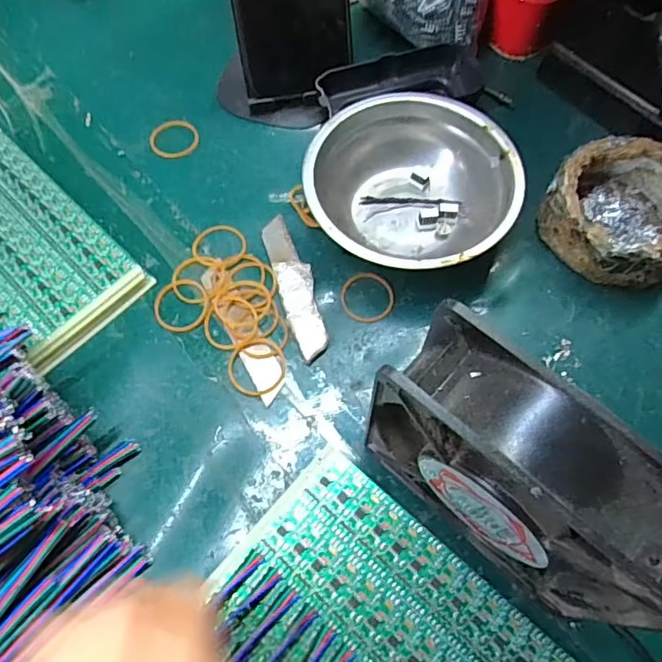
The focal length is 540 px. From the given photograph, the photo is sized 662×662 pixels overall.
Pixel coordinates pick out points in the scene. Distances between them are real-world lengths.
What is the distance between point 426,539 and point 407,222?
0.19 metres

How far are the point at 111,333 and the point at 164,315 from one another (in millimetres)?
33

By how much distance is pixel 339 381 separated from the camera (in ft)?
1.02

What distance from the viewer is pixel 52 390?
304 mm

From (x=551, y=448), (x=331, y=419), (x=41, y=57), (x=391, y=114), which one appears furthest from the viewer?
(x=41, y=57)

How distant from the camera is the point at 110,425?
0.30 metres

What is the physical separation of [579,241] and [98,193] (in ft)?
1.01

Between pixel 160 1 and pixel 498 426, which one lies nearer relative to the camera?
pixel 498 426

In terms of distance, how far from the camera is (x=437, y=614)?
257 mm

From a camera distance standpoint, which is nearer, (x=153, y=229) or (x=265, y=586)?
(x=265, y=586)

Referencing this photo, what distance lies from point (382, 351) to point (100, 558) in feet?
0.59

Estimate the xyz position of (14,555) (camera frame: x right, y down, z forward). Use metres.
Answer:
(-0.145, 0.103, 0.248)

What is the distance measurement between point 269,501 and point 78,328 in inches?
5.96

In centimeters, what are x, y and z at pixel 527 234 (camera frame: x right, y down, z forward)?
(12.5, -6.1, 34.5)

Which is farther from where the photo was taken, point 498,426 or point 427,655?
point 427,655

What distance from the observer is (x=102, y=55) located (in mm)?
419

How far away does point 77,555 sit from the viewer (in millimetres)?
260

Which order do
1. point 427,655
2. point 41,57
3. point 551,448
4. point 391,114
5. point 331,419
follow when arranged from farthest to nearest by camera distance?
point 41,57, point 391,114, point 331,419, point 427,655, point 551,448

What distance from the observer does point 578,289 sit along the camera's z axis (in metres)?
0.33

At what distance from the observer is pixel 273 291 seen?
1.078ft

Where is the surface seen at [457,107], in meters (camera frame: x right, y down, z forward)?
(0.079, -0.140, 0.339)

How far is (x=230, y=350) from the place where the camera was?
315 mm

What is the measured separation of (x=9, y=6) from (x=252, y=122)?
0.24 meters
